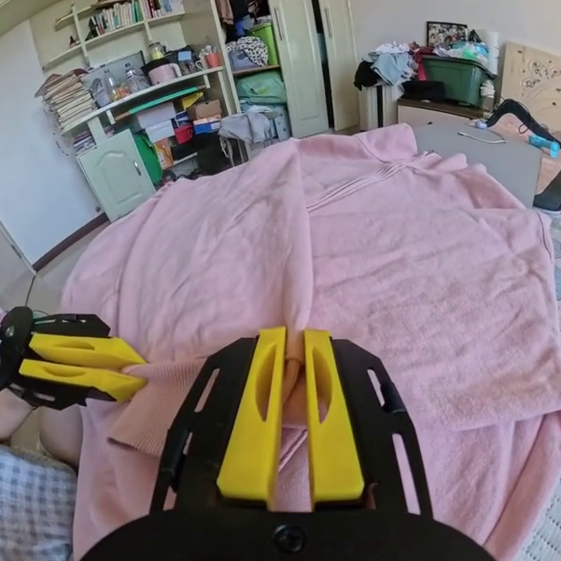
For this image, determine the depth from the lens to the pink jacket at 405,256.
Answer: 265 mm
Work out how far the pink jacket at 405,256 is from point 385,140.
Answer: 397 mm
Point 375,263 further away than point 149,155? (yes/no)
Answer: no
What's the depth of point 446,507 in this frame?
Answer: 101 mm
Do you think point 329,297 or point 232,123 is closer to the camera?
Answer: point 329,297
